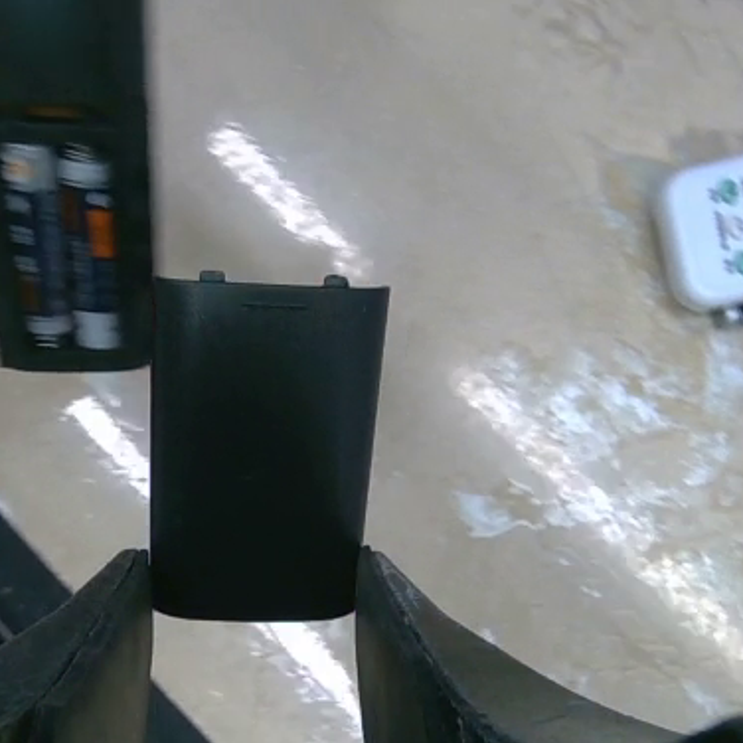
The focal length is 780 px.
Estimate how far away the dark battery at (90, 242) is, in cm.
16.4
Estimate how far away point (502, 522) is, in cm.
29.4
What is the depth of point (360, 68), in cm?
30.1
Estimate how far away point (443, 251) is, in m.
0.297
